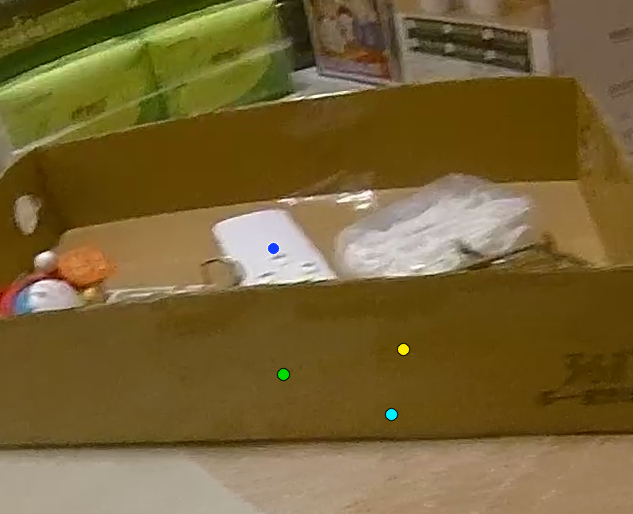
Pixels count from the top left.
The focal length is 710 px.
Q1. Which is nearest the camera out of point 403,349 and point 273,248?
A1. point 403,349

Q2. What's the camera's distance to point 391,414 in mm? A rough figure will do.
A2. 233

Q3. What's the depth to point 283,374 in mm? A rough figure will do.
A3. 231

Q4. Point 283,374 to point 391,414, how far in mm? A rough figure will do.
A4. 38

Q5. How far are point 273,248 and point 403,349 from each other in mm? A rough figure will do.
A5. 131

